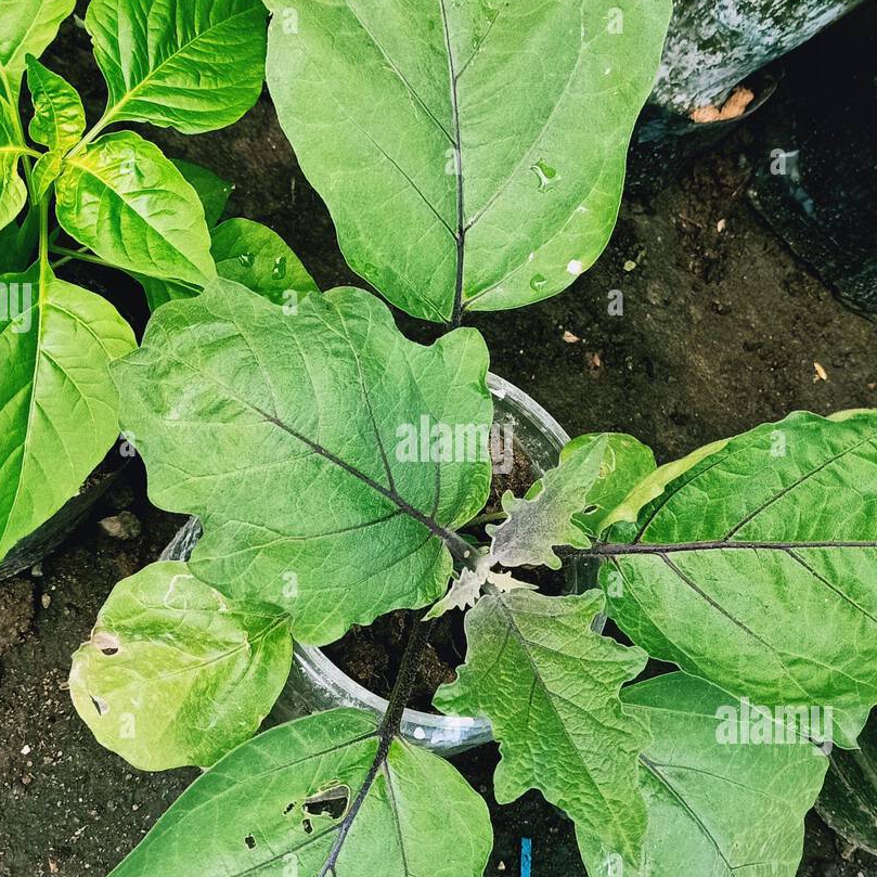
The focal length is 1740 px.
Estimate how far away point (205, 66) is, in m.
0.462
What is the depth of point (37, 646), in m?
0.584
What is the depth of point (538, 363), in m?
0.621
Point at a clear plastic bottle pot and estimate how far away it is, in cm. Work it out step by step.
Pixel: (345, 688)
Opposite edges: (275, 722), (556, 423)
Size in pixels = √((556 - 275)² + (722 - 423)²) = 410 px
Physical size ≈ 11.9 cm
Distance = focal length × physical size / size in pixels = 1740 × 11.9 / 410 = 50.5 cm
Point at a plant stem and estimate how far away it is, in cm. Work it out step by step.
Pixel: (401, 685)
Opposite edges: (382, 753), (421, 621)
Size in pixels = √((421 - 382)² + (753 - 621)²) = 138 px
Physical size ≈ 3.7 cm
Distance = focal length × physical size / size in pixels = 1740 × 3.7 / 138 = 46.7 cm
